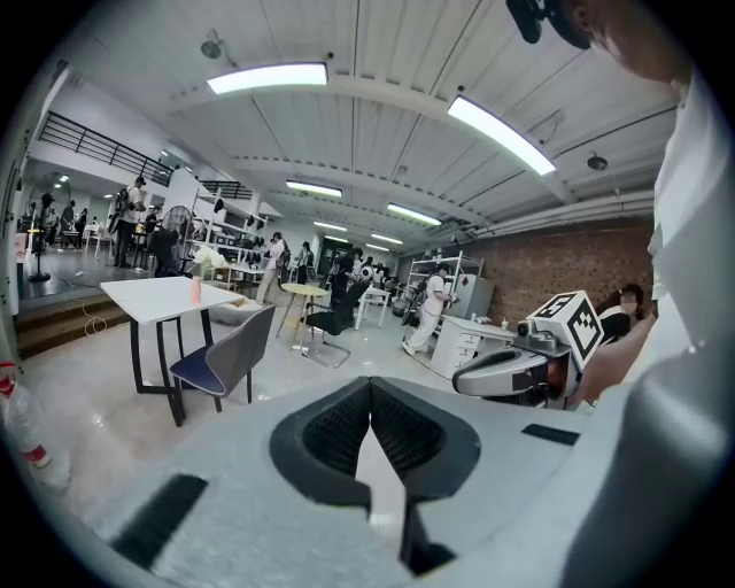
Operator: what is distance of pixel 283,311 to the camera
Robot: That's 3.1 m.
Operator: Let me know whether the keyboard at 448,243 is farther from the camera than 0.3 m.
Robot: This image doesn't seem to have a keyboard in it.
Operator: Find the distance between pixel 345,159 and the camera.
Robot: I'd estimate 2.5 m.
